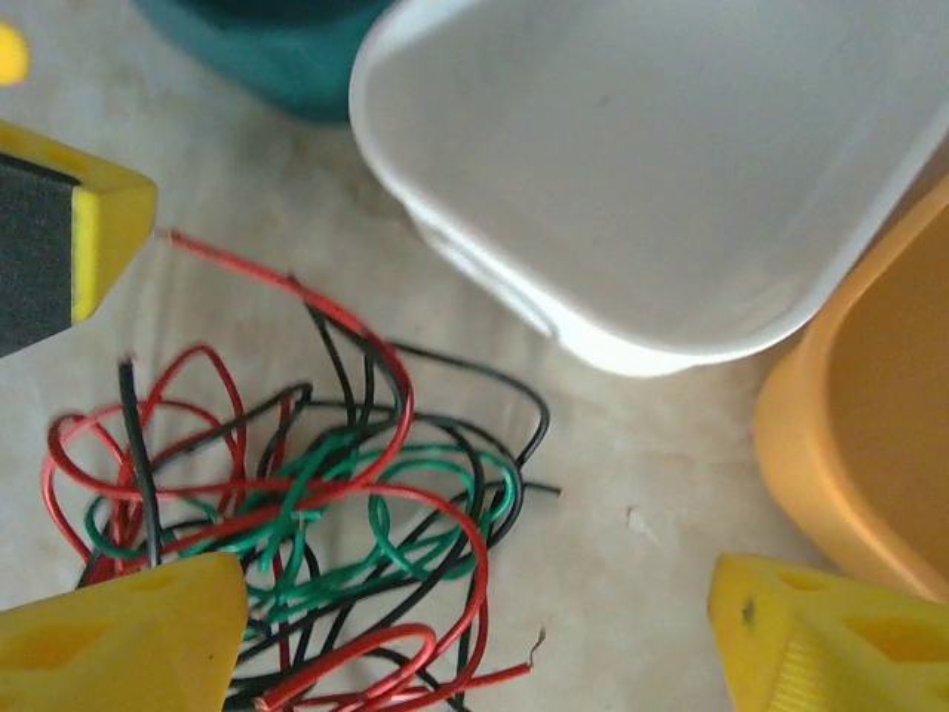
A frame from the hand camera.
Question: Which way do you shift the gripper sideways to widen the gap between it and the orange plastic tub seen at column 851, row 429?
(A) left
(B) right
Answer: (A)

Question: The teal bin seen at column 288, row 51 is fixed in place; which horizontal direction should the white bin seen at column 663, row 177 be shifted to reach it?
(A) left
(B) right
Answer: (A)

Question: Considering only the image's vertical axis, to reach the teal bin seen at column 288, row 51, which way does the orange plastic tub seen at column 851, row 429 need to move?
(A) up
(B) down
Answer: (A)

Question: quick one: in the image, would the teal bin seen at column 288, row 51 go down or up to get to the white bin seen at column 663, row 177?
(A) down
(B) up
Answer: (A)

